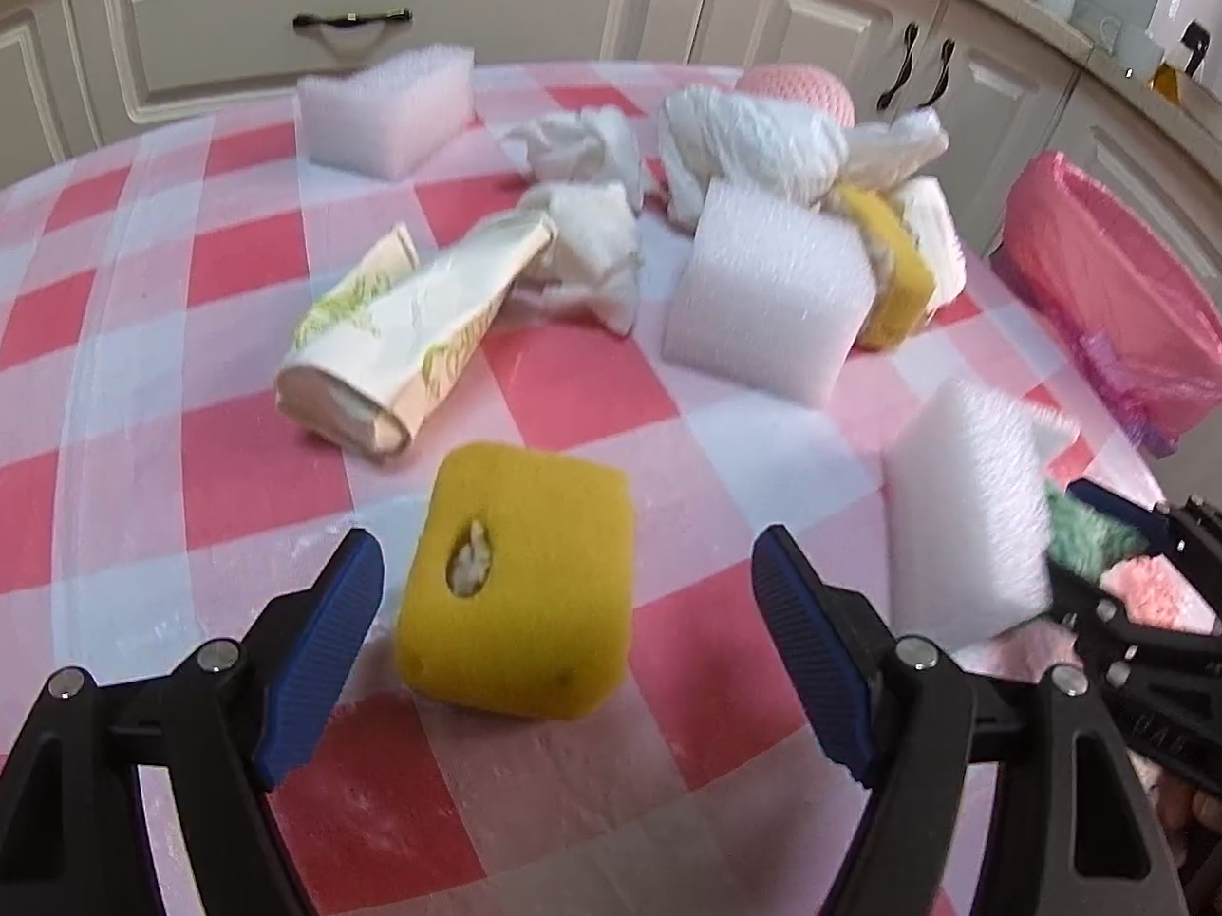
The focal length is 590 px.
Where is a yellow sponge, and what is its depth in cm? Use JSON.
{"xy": [535, 643], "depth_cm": 12.3}
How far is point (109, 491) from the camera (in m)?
0.15
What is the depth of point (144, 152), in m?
0.29
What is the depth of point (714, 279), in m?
0.19
